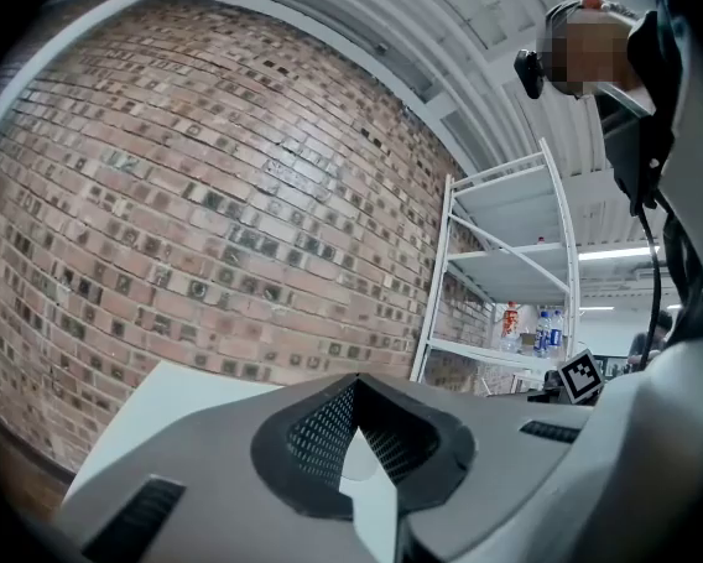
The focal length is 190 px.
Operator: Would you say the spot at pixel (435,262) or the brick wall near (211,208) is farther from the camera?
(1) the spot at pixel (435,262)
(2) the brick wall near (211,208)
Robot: 1
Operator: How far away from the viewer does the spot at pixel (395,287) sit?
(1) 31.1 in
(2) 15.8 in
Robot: 1
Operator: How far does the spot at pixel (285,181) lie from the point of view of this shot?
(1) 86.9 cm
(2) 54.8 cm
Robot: 2
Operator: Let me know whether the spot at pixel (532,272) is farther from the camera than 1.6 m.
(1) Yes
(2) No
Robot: 2
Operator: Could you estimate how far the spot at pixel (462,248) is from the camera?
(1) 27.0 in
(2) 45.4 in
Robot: 2
